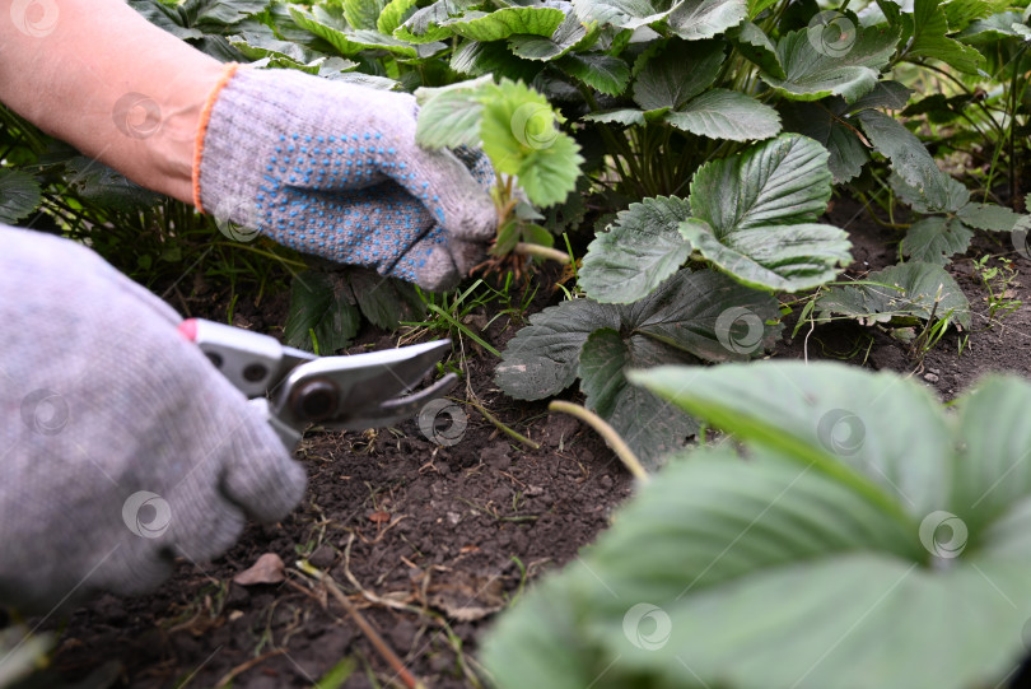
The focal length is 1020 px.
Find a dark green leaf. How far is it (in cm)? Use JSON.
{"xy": [833, 63], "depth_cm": 54.6}
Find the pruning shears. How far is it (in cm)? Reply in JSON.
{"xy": [320, 380], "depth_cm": 41.4}
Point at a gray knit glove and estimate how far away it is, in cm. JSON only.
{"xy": [344, 177], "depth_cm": 47.8}
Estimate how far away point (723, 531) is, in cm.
29.7
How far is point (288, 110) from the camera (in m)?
0.47
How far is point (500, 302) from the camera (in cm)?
58.7
